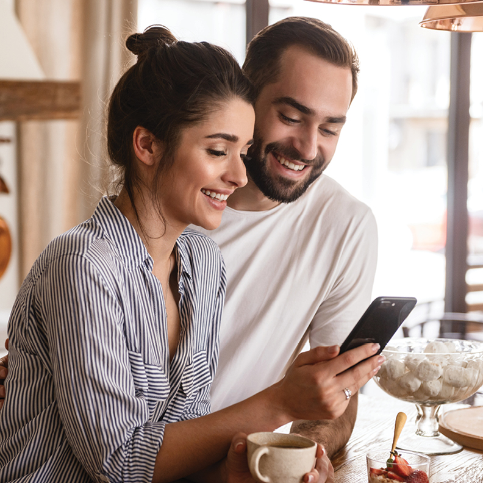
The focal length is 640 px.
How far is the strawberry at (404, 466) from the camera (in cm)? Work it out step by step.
Edges: (394, 457), (412, 472)
True size parallel to the image plane ~ 3.8 cm
Apparent size = sqrt((412 - 394)**2 + (472 - 457)**2) = 23 px
Depth = focal length * true size / apparent size = 640 * 3.8 / 23 = 105.7 cm
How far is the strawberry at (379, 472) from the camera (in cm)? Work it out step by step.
Edges: (369, 469), (387, 472)
True size parallel to the image plane ~ 3.0 cm
Apparent size = sqrt((387 - 369)**2 + (472 - 469)**2) = 18 px
Depth = focal length * true size / apparent size = 640 * 3.0 / 18 = 106.7 cm
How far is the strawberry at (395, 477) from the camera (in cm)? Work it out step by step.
Edges: (386, 472), (404, 481)
True size parallel to the image plane ~ 3.2 cm
Apparent size = sqrt((404 - 386)**2 + (481 - 472)**2) = 20 px
Depth = focal length * true size / apparent size = 640 * 3.2 / 20 = 102.4 cm
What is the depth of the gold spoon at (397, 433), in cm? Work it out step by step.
Edges: (403, 412), (391, 453)
True size parallel to the image plane ~ 7.8 cm
Apparent size = sqrt((403 - 391)**2 + (453 - 412)**2) = 43 px
Depth = focal length * true size / apparent size = 640 * 7.8 / 43 = 116.1 cm
